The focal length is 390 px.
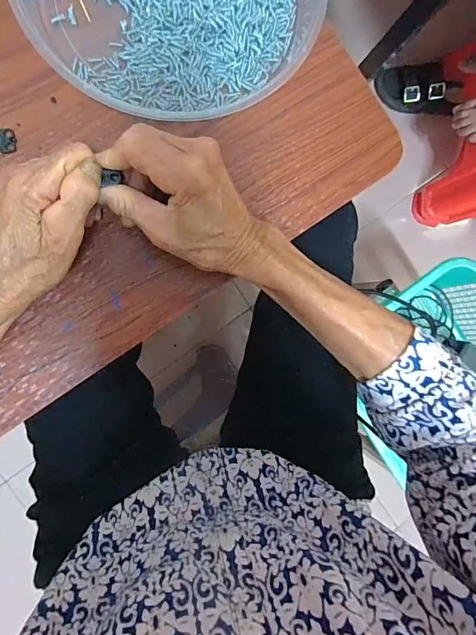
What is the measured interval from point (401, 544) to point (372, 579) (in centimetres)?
3.1

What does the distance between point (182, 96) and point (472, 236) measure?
1.065 m

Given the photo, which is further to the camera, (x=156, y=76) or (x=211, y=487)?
(x=211, y=487)

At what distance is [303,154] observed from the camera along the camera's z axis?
32.2cm

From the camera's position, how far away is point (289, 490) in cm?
37.9

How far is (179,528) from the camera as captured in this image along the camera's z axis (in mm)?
348

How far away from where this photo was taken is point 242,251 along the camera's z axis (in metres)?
0.259

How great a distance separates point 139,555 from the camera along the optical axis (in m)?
0.335

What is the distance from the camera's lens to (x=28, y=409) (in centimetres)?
28.3

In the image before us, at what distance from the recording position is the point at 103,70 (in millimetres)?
278

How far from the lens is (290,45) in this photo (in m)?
0.312

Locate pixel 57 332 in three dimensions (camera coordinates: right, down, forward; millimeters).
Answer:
(-138, 8, 287)

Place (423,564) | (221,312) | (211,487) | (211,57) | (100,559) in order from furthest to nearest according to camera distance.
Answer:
(221,312), (211,487), (100,559), (211,57), (423,564)

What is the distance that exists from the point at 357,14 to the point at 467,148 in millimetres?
535

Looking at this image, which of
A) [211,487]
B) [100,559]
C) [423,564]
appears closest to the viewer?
[423,564]

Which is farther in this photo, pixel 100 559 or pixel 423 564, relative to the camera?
pixel 100 559

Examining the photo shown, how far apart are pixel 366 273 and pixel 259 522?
764mm

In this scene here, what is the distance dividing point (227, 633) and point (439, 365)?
21.4cm

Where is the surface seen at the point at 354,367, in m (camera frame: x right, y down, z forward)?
(0.087, 0.034, 0.310)

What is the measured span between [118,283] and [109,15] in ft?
0.715

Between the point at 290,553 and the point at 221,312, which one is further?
the point at 221,312

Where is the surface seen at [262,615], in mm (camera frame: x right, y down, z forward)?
(13, 178, 262)

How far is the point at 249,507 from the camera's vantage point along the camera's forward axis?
378 millimetres
